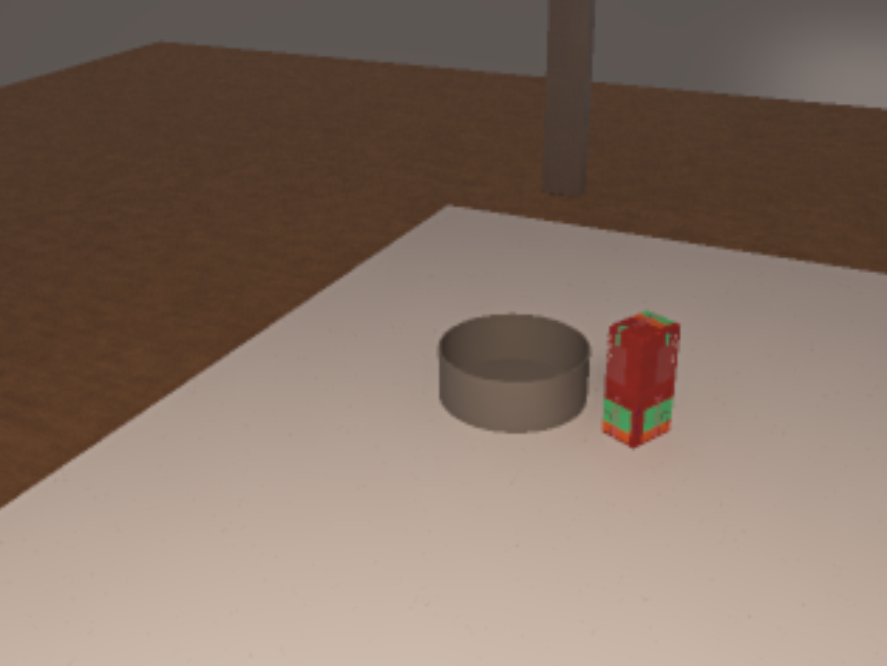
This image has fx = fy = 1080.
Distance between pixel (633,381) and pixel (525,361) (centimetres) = 18
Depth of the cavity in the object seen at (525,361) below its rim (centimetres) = 5
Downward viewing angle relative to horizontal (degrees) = 26
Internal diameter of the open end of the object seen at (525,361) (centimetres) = 13
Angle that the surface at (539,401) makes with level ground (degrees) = 89
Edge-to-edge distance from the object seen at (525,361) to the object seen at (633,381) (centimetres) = 3
